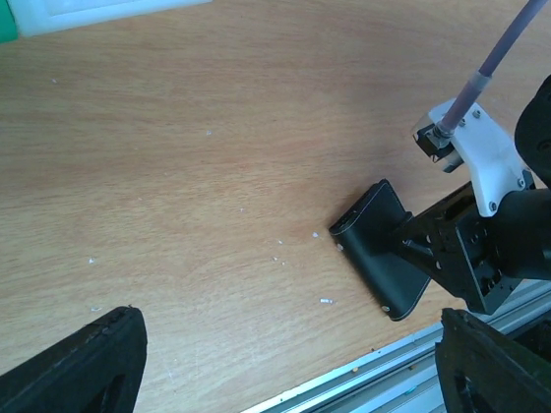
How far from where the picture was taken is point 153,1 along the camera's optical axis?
23.1 centimetres

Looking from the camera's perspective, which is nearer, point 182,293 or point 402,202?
point 182,293

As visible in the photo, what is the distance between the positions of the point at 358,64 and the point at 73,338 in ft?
1.121

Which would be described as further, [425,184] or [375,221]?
[425,184]

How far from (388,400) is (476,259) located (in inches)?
7.12

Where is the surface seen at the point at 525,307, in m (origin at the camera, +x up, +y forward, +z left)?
(-0.124, 0.465, -0.309)

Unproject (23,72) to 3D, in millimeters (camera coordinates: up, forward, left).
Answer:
(78, 224, 147)

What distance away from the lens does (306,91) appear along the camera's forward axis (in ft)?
1.062

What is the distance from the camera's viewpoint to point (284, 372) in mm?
297

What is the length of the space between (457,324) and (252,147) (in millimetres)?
230

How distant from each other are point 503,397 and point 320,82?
0.301 meters

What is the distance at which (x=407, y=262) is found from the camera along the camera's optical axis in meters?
0.345

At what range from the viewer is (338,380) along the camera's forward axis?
12.71 inches

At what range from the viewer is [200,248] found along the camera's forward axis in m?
0.270

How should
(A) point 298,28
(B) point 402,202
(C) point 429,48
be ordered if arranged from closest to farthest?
(A) point 298,28
(B) point 402,202
(C) point 429,48

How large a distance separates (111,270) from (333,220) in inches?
6.92

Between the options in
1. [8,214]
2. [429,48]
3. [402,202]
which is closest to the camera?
[8,214]

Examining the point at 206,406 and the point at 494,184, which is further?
the point at 206,406

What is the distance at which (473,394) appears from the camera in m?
0.080

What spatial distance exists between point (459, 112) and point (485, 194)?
0.052m

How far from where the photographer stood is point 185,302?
0.862ft

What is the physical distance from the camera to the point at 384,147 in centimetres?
36.4

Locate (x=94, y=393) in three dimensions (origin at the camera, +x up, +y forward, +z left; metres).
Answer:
(-0.037, 0.077, 0.035)
